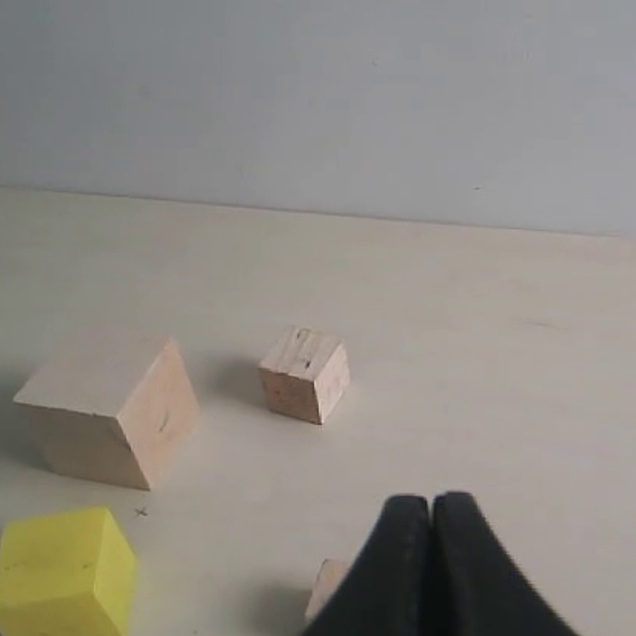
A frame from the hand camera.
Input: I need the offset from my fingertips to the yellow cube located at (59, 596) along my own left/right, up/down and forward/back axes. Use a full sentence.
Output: The TCP reaches the yellow cube located at (59, 596) after a tool-frame translation of 19.8 cm left, 20.6 cm down and 24.7 cm forward.
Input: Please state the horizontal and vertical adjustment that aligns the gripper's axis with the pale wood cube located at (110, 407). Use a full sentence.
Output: The in-plane displacement from the gripper axis to the pale wood cube located at (110, 407) amounts to 20.0 cm left and 14.1 cm down.
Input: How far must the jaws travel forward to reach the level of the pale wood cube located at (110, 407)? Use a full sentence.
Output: For the fingertips to be even with the pale wood cube located at (110, 407), the arm must advance 35.2 cm.
